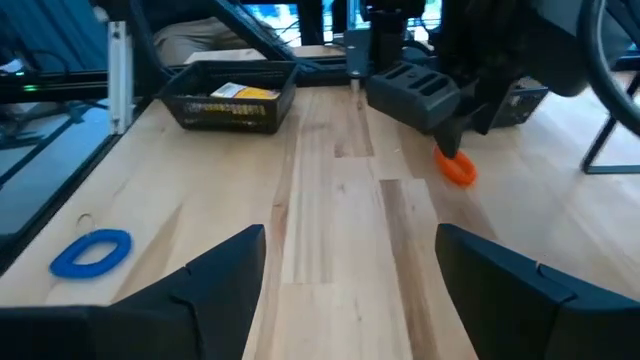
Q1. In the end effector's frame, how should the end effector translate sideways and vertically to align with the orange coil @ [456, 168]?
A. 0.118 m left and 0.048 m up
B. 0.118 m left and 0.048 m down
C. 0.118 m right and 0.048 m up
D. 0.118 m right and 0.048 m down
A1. D.

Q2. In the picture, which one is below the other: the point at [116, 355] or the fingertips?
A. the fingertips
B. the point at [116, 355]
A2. B.

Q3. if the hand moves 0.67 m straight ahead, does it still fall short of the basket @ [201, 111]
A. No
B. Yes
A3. A.

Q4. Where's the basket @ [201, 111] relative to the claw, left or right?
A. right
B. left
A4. B.

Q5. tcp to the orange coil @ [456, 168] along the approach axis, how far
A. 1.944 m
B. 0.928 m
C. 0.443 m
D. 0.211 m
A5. D.

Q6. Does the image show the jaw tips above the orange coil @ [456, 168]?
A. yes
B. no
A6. B.

